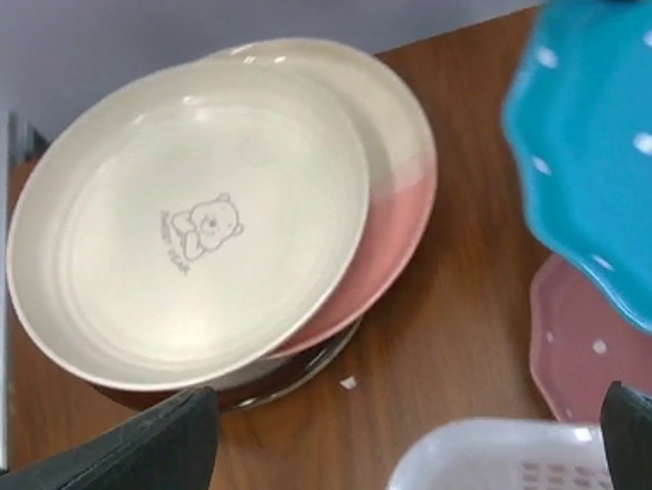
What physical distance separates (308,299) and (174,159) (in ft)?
0.44

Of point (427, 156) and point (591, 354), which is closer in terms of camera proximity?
point (591, 354)

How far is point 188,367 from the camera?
334 mm

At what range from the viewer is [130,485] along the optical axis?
10.5cm

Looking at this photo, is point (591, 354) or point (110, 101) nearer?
point (591, 354)

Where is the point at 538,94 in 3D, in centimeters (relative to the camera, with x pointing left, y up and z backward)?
(-8.1, 5.7, -25.4)

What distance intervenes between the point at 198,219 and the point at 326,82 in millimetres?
108

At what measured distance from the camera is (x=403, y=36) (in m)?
0.51

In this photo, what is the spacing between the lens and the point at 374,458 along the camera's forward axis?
35.4cm

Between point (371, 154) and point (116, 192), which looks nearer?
point (371, 154)

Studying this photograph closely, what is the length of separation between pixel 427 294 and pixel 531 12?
20.8 cm

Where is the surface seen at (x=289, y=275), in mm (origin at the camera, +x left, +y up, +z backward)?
(18, -16, -346)

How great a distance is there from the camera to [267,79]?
39.7 centimetres

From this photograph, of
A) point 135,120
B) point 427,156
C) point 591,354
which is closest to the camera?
point 591,354

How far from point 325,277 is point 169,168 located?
0.427 ft

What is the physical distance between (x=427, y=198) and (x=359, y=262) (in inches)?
1.90

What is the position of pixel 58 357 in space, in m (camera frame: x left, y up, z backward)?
(0.129, -0.056, -0.340)

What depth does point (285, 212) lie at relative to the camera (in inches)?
14.48

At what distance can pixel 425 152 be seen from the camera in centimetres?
36.4

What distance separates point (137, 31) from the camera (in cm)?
48.5

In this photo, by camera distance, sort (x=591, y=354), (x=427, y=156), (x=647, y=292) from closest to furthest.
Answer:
(x=647, y=292), (x=591, y=354), (x=427, y=156)

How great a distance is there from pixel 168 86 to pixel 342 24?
146 millimetres

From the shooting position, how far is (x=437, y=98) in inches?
17.35
